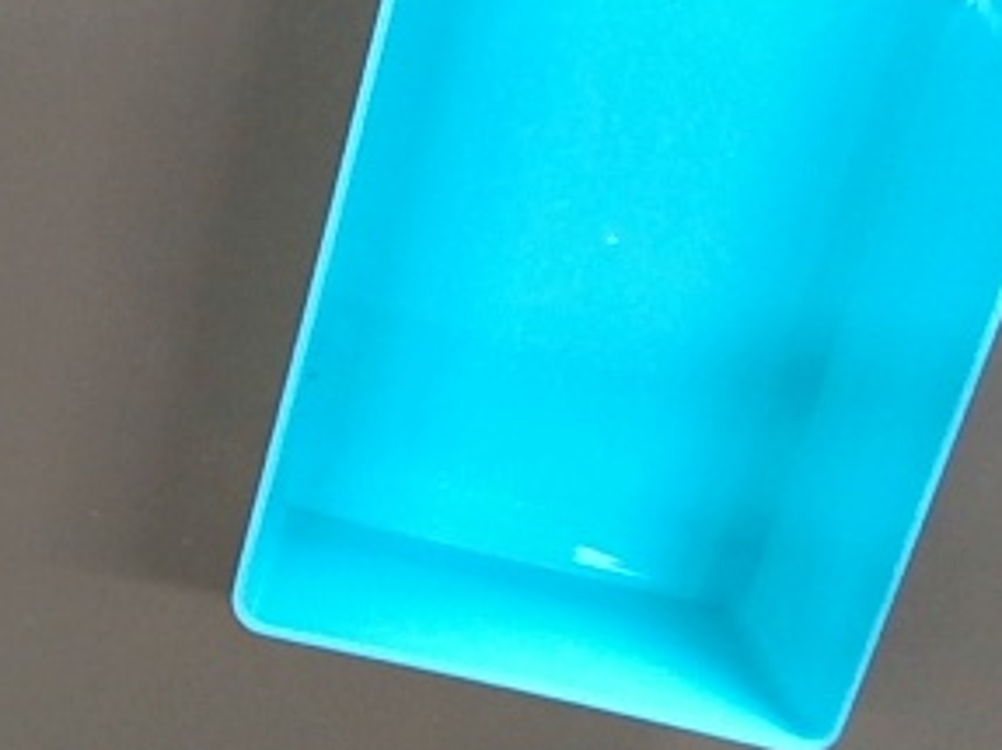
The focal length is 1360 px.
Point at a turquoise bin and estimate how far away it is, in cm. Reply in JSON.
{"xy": [720, 95], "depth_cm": 55.4}
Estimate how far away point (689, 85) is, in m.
0.553
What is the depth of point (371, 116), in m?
0.558
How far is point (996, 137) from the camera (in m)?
0.479
